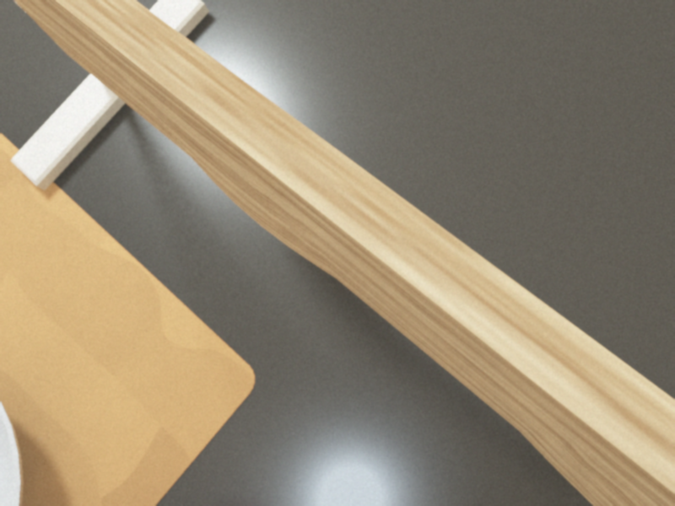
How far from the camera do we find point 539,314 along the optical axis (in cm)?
10.3

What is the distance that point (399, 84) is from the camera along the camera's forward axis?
0.39 metres

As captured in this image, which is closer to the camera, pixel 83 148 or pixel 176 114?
pixel 176 114

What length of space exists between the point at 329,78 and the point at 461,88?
3.21 inches

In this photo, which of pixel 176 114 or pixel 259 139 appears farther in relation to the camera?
pixel 176 114

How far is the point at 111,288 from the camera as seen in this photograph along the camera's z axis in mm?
391

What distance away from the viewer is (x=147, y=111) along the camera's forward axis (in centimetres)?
21.3

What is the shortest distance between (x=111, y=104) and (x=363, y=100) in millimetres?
163

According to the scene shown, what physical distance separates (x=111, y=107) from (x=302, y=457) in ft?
0.82

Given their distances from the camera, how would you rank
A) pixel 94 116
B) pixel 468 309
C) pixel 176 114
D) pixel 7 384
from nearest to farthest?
1. pixel 468 309
2. pixel 176 114
3. pixel 7 384
4. pixel 94 116

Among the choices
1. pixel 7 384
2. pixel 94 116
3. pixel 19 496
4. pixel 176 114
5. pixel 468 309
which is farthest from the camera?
pixel 94 116

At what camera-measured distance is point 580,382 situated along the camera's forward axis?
0.10 m

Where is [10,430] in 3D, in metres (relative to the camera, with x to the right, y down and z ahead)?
(-0.170, 0.092, 0.337)

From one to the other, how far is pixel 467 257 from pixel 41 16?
0.17m

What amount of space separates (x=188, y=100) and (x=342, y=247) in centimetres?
4.3

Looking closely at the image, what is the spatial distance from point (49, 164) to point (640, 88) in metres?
0.36

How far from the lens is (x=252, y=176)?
0.483ft

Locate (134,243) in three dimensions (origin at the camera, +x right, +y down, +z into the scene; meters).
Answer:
(-0.124, -0.006, 0.397)

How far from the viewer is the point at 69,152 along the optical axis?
41.5 cm

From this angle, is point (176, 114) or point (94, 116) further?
point (94, 116)

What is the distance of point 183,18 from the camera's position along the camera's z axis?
1.384 ft

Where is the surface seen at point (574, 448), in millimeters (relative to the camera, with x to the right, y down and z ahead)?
(48, 39, 130)

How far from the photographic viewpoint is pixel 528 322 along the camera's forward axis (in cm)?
10.2
